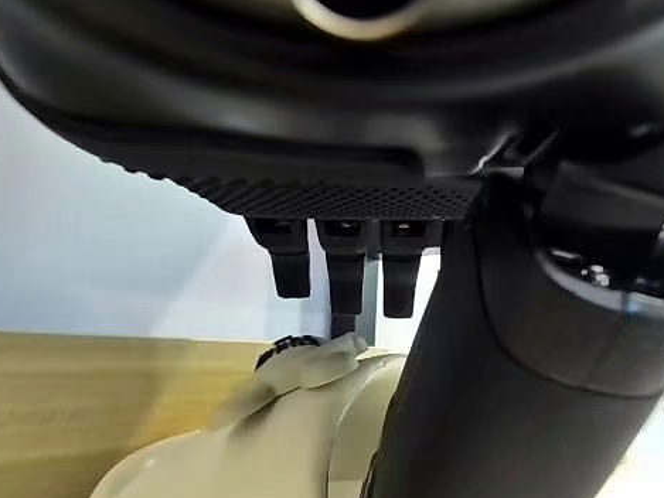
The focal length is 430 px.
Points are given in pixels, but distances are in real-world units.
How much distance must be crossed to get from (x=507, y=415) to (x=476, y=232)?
0.088ft

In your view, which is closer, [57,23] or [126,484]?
[57,23]

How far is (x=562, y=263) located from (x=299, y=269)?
11.0 centimetres

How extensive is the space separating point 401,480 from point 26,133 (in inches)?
7.59

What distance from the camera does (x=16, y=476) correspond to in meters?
0.140

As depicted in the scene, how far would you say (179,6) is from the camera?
0.172 feet

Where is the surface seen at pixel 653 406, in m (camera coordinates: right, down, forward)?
(0.047, 0.023, 0.056)

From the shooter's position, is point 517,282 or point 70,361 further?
point 70,361

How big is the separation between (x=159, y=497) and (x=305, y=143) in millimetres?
125

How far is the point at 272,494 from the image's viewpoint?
110 millimetres

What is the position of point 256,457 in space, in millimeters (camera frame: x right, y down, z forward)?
(-21, 58, 117)

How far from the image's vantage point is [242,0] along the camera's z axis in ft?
0.169

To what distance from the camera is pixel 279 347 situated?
147mm

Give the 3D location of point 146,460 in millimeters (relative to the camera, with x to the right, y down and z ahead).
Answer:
(-62, 71, 146)

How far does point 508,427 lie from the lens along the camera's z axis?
58 millimetres

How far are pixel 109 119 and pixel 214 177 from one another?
0.017m

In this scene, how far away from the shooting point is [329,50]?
54 millimetres

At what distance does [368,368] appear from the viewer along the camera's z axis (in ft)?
0.374

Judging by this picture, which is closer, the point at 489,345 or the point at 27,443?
the point at 489,345

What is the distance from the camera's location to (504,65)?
0.165 ft
